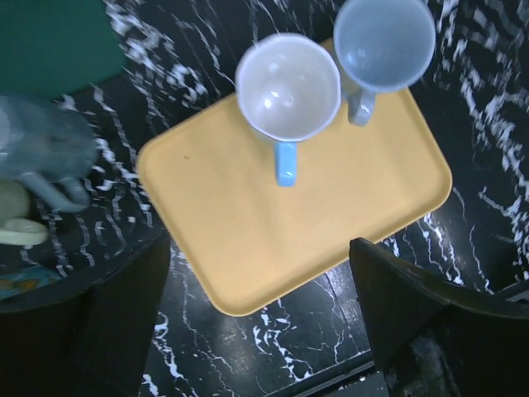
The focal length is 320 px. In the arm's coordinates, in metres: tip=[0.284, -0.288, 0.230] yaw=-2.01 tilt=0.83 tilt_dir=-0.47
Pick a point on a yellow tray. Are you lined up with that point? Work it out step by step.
Yellow tray: pixel (254, 239)
Going straight down, the gripper lands at: (255, 210)
Offset right in the image ≈ -0.001 m
Offset up in the image ≈ -0.033 m
Image right, in the arm's axes = (cos(yaw), sin(yaw)) = (cos(-2.01), sin(-2.01)) = (-0.425, -0.905)
Image up, in the arm's axes = (-sin(yaw), cos(yaw)) = (0.905, -0.425)
Move = offset right × image right + offset up × image up = -0.001 × (-0.425, -0.905) + (-0.033) × (0.905, -0.425) = (-0.029, 0.015) m
Target = tip + move = (0.284, -0.288) + (-0.029, 0.015) = (0.255, -0.273) m
Distance to move = √((-0.029)² + 0.015²) = 0.033 m
Lined up (within 0.02 m)? 0.033 ≥ 0.02, so no
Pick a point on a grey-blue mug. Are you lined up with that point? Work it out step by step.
Grey-blue mug: pixel (48, 148)
Going straight down, the gripper lands at: (255, 210)
Offset right in the image ≈ -0.185 m
Offset up in the image ≈ 0.058 m
Image right, in the arm's axes = (cos(yaw), sin(yaw)) = (cos(-2.01), sin(-2.01)) = (-0.425, -0.905)
Image up, in the arm's axes = (-sin(yaw), cos(yaw)) = (0.905, -0.425)
Move = offset right × image right + offset up × image up = -0.185 × (-0.425, -0.905) + 0.058 × (0.905, -0.425) = (0.131, 0.143) m
Target = tip + move = (0.284, -0.288) + (0.131, 0.143) = (0.415, -0.145) m
Distance to move = √(0.131² + 0.143²) = 0.194 m
Lined up (within 0.02 m)? 0.194 ≥ 0.02, so no
